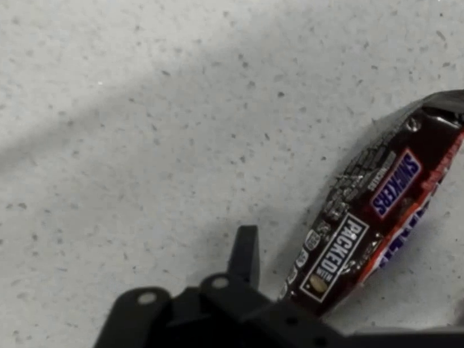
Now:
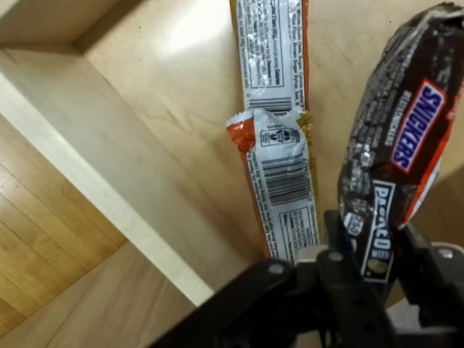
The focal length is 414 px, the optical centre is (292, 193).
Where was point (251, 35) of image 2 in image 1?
out of view
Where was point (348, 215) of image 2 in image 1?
moved
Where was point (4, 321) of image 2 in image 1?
out of view
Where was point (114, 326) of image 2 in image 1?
out of view
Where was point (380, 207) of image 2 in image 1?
moved
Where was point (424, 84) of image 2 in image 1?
moved
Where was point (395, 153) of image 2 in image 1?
moved
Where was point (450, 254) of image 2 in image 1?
on the gripper
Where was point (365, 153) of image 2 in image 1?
moved
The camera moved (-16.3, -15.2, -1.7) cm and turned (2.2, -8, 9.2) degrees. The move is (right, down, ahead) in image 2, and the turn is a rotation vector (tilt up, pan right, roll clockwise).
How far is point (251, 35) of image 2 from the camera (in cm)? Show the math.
Match in image 1: out of view, so can't triangulate
Depth ~ 23.0 cm
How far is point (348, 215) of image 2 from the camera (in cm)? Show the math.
Match in image 1: it moved, so can't triangulate
Depth ~ 14.4 cm
